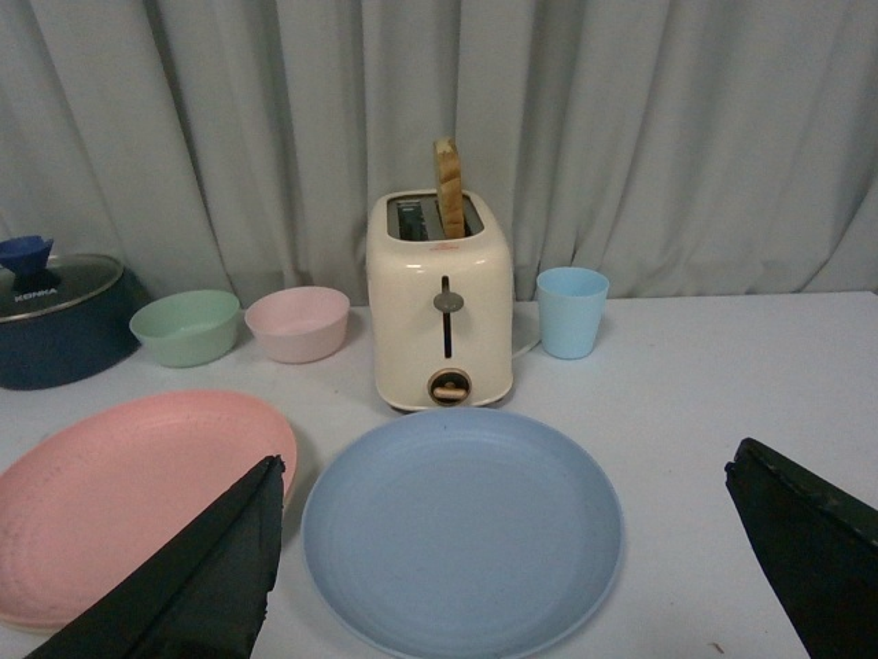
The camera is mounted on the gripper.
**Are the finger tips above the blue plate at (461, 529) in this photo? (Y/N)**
Y

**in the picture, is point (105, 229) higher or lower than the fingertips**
higher

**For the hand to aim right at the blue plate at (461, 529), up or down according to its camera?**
down

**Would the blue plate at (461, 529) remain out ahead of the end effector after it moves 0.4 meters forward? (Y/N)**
N

